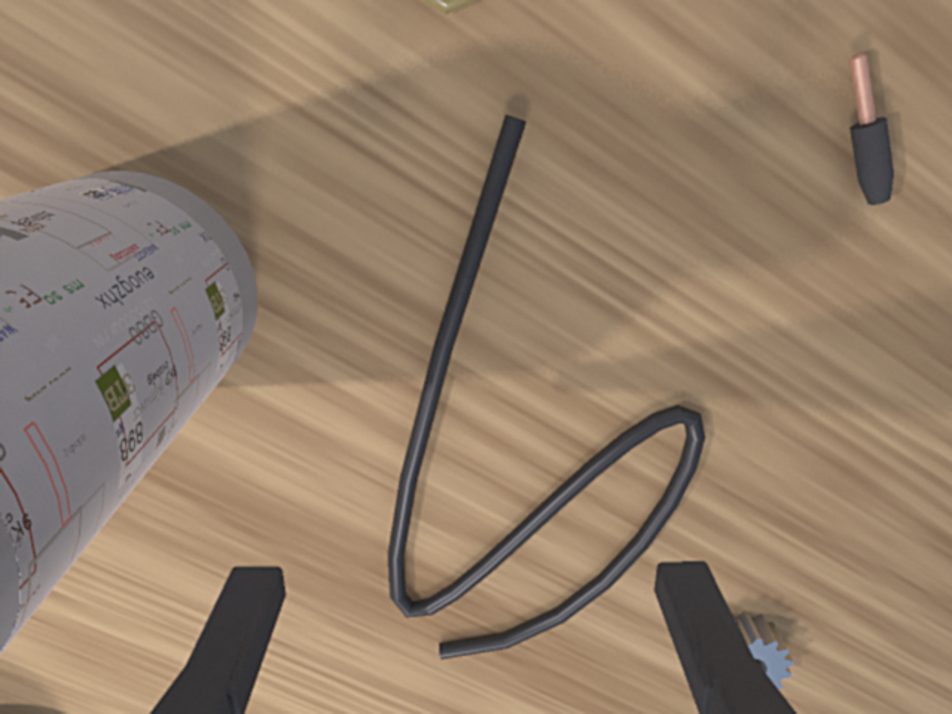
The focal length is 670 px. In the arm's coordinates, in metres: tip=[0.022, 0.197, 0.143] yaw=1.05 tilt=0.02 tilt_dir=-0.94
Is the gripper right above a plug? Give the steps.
Plug: at (870, 139)
Where the gripper would land: (470, 385)
Offset right in the picture: about 0.107 m
Offset up in the picture: about 0.076 m
Picture right, in the arm's axes = (cos(yaw), sin(yaw)) = (cos(1.05), sin(1.05)) = (0.498, 0.867)
Picture up, in the arm's axes = (-sin(yaw), cos(yaw)) = (-0.867, 0.498)
Move = offset right * picture right + offset up * picture up = 0.107 * (0.498, 0.867) + 0.076 * (-0.867, 0.498) = (-0.013, 0.131) m
Target = tip + move = (0.022, 0.197) + (-0.013, 0.131) = (0.009, 0.328) m
Length of the move = sqrt((-0.013)^2 + 0.131^2) = 0.132 m
Lined up (within 0.02 m)? 0.132 >= 0.02, so no
